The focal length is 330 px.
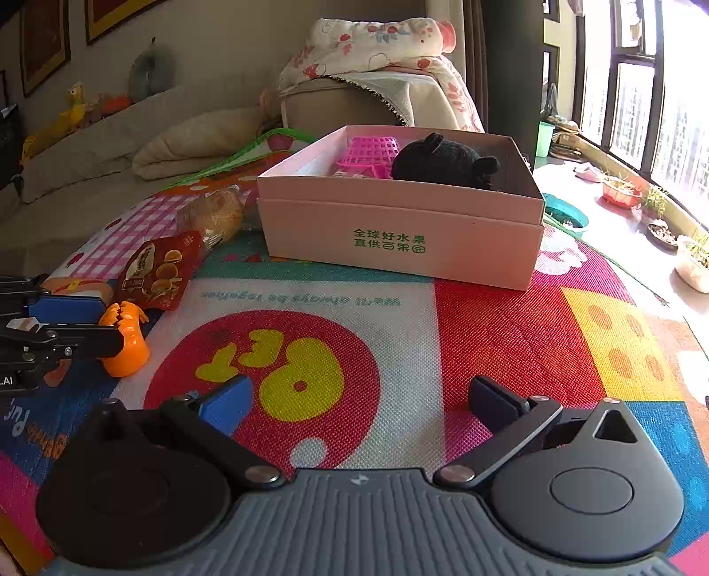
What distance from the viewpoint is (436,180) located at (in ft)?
0.841

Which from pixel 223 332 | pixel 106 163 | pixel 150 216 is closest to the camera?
pixel 223 332

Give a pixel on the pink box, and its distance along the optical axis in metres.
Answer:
(399, 239), 0.212 metres

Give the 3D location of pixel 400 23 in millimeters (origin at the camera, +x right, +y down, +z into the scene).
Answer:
(73, -482, 424)

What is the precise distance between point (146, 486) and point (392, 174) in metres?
0.292

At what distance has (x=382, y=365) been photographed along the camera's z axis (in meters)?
0.170

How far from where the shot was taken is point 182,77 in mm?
1057

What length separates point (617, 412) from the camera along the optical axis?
7.3 centimetres

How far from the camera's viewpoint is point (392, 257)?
0.730ft

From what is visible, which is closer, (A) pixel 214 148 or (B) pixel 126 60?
(A) pixel 214 148

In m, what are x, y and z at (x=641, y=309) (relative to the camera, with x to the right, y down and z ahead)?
(0.241, 0.009, 0.205)

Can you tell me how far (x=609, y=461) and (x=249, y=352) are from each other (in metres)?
0.177

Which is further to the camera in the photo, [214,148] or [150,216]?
[214,148]

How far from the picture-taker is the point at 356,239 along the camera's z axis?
8.75 inches

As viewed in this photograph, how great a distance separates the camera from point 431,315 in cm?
19.7

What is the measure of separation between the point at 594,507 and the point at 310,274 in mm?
221

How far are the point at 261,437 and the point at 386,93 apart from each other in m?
0.415

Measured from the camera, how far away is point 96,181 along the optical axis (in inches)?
40.26
